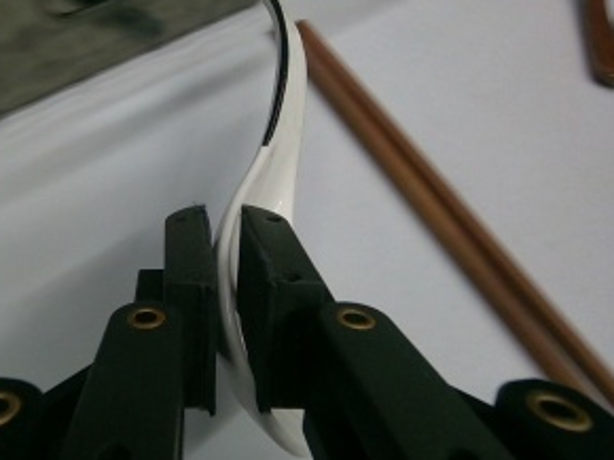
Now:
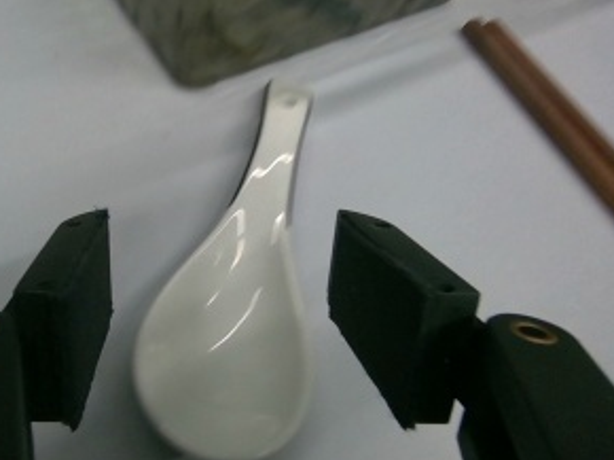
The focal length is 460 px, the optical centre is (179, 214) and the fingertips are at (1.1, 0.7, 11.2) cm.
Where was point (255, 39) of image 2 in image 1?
[36, 68]
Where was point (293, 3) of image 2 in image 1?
[64, 29]
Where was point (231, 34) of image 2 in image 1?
[1, 69]
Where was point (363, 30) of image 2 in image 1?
[171, 40]
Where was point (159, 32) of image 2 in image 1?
out of view
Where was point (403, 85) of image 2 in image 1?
[215, 95]
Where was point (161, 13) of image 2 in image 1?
out of view
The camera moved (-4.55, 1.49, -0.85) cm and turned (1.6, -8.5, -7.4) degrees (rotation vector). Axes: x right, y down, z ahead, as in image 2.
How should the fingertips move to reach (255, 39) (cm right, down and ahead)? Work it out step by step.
Match in image 1: (36, 68)
Lens distortion: small
With the camera's turn undone = (36, 68) rotated by (-1.6, 8.5, 7.4) degrees = (127, 74)
Disparity in x = 127 − 255 = -128 px
Pixels from centre = 127 − 179 = -52 px
Depth = (focal length × move right − pixels from centre × move ahead) / disparity = (460 × (-4.55) − (-52) × (-0.85)) / (-128) = (-2093 − 44.2) / (-128) = -2137.2 / (-128) = 16.7 cm
Right of the camera = (x − centre x) × depth / focal length = (255 − 179) × 16.7 / 460 = 2.8 cm
Down from the camera = (y − centre y) × depth / focal length = (39 − 214) × 16.7 / 460 = -6.4 cm
From the fingertips = (right, down, depth) − fingertips = (2.8, -6.4, 16.7) − (1.1, 0.7, 11.2) = (1.7, -7.1, 5.5) cm
Between the fingers? no
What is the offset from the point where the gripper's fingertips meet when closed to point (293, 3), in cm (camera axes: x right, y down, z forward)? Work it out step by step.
Match in image 1: (64, 29)
Lens distortion: small
With the camera's turn undone = (64, 29) rotated by (-1.6, 8.5, 7.4) degrees = (158, 39)
Disparity in x = 158 − 293 = -135 px
Pixels from centre = 158 − 179 = -21 px
Depth = (focal length × move right − pixels from centre × move ahead) / disparity = (460 × (-4.55) − (-21) × (-0.85)) / (-135) = (-2093 − 17.85) / (-135) = -2110.85 / (-135) = 15.6 cm
Right of the camera = (x − centre x) × depth / focal length = (293 − 179) × 15.6 / 460 = 3.9 cm
Down from the camera = (y − centre y) × depth / focal length = (3 − 214) × 15.6 / 460 = -7.2 cm
From the fingertips = (right, down, depth) − fingertips = (3.9, -7.2, 15.6) − (1.1, 0.7, 11.2) = (2.8, -7.9, 4.4) cm
Between the fingers? no
